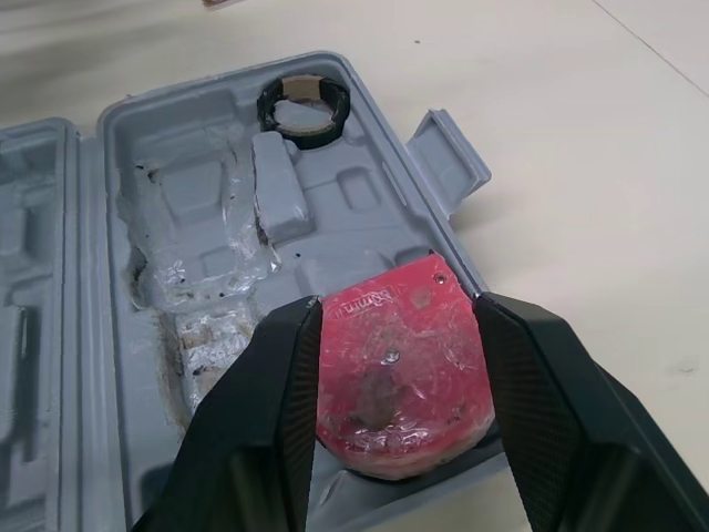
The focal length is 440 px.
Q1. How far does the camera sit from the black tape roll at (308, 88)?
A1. ~21.4 centimeters.

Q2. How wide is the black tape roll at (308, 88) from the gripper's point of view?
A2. ~4.3 centimeters.

